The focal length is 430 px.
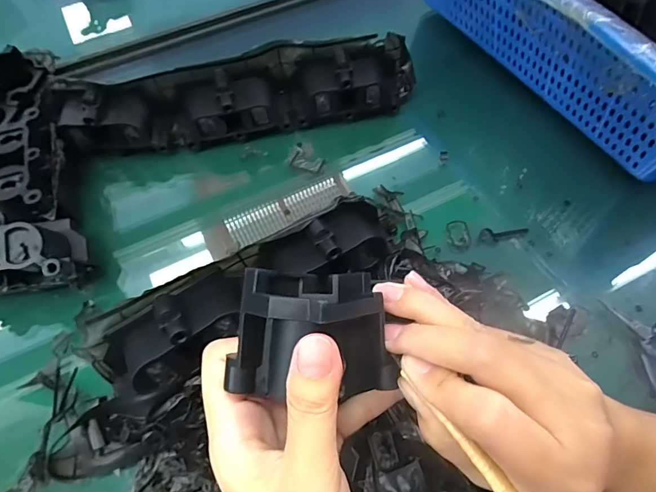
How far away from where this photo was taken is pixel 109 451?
296 millimetres

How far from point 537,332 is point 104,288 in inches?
13.29

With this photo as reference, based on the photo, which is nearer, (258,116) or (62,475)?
(62,475)

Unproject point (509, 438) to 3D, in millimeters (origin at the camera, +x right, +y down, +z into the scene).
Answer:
(57, 60, 128)

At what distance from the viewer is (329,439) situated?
0.15 meters

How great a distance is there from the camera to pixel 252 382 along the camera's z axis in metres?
0.18

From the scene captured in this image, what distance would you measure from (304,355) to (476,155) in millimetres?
420

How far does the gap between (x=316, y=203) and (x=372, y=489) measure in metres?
0.56

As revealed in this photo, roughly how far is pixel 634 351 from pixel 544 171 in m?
0.21

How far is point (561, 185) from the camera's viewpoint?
42.4 cm

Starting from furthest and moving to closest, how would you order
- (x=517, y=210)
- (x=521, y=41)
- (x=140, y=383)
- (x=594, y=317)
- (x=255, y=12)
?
(x=255, y=12) > (x=517, y=210) > (x=521, y=41) > (x=594, y=317) > (x=140, y=383)

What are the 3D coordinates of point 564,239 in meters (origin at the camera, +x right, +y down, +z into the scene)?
(0.249, -0.007, 0.433)

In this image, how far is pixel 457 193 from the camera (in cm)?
53.2

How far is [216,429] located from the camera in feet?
0.57

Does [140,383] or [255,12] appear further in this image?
[255,12]

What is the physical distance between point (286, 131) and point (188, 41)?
20.5 centimetres

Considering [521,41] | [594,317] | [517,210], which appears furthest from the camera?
[517,210]

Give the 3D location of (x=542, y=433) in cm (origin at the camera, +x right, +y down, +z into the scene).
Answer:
(7.0, 6.1, 13.3)

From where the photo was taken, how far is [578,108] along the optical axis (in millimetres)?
359

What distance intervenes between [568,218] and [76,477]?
1.522 ft

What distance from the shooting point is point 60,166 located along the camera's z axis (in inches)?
14.78

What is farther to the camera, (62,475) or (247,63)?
(247,63)

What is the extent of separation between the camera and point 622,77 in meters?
0.30
